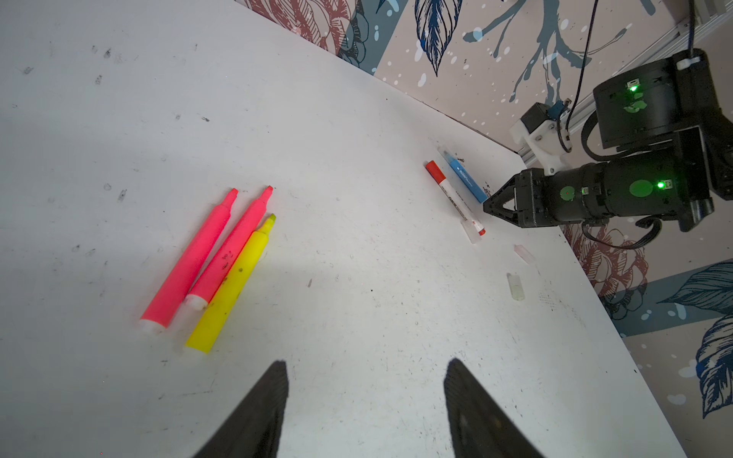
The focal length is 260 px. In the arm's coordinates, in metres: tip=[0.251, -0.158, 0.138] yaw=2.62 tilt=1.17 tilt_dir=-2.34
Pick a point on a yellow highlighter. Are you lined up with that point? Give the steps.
Yellow highlighter: pixel (202, 339)
Going straight down, the gripper lands at: (270, 400)
Offset right in the image ~ -0.054 m
Offset up in the image ~ 0.029 m
Image right, in the arm's axes = (cos(yaw), sin(yaw)) = (cos(2.62), sin(2.62)) = (-0.867, 0.498)
Image up, in the arm's axes = (-sin(yaw), cos(yaw)) = (-0.498, -0.867)
Move = offset right * image right + offset up * image up = -0.054 * (-0.867, 0.498) + 0.029 * (-0.498, -0.867) = (0.032, -0.052) m
Target = tip + move = (0.251, -0.158) + (0.032, -0.052) = (0.283, -0.210) m
Length of the move = sqrt(0.032**2 + (-0.052)**2) = 0.061 m
Lined up (within 0.02 m)? 0.061 >= 0.02, so no
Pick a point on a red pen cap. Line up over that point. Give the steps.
Red pen cap: pixel (431, 166)
Going straight down, the gripper lands at: (270, 400)
Offset right in the image ~ 0.203 m
Offset up in the image ~ 0.324 m
Image right, in the arm's axes = (cos(yaw), sin(yaw)) = (cos(2.62), sin(2.62)) = (-0.867, 0.498)
Image up, in the arm's axes = (-sin(yaw), cos(yaw)) = (-0.498, -0.867)
Move = offset right * image right + offset up * image up = 0.203 * (-0.867, 0.498) + 0.324 * (-0.498, -0.867) = (-0.337, -0.180) m
Target = tip + move = (0.251, -0.158) + (-0.337, -0.180) = (-0.086, -0.338) m
Length of the move = sqrt((-0.337)**2 + (-0.180)**2) = 0.382 m
Lined up already (within 0.02 m)? 0.382 >= 0.02, so no
